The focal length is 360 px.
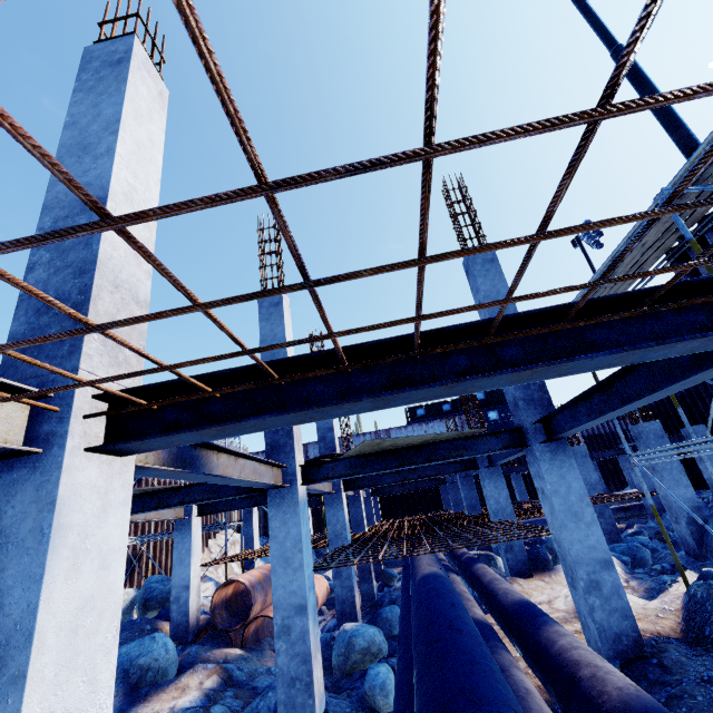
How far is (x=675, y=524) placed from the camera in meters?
10.2

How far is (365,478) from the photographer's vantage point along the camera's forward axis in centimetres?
1166

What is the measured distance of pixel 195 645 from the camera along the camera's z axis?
30.7 feet

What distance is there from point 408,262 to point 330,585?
19403mm

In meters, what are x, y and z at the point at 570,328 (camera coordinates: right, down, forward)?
(1.39, -0.18, 2.31)

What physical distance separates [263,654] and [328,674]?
2.12 m

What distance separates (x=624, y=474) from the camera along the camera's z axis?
2850cm

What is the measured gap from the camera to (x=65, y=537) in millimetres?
2049

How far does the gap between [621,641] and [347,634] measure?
5898 millimetres

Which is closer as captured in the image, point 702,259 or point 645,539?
point 702,259

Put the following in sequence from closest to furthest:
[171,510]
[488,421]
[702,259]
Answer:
1. [702,259]
2. [171,510]
3. [488,421]

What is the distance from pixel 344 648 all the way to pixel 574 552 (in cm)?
596

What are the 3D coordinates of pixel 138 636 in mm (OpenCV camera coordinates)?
(-6253, 8044, 10234)

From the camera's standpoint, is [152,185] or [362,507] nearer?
[152,185]

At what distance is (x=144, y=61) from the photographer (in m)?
4.01

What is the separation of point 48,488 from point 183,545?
1129 centimetres

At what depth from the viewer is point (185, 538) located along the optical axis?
11.4 metres

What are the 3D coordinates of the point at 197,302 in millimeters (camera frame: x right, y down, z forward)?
(-636, -217, 1429)

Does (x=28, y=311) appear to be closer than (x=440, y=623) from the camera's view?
Yes

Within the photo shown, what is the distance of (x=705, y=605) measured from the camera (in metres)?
5.38

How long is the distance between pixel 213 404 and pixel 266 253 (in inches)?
288

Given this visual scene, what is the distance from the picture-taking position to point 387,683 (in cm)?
682

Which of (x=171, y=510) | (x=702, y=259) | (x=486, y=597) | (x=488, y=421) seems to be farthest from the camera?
(x=488, y=421)
